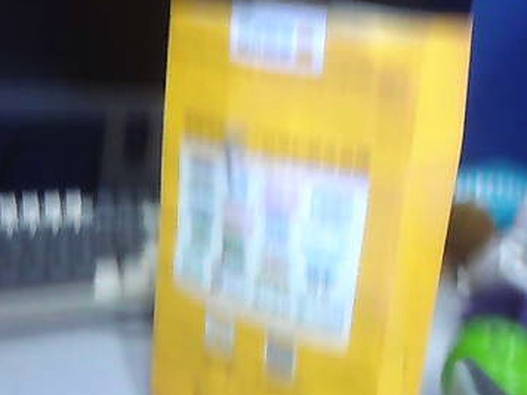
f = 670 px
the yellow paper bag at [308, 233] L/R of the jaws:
right
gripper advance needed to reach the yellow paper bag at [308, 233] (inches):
8.5
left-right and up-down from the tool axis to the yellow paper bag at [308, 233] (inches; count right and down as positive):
1.1, 6.2
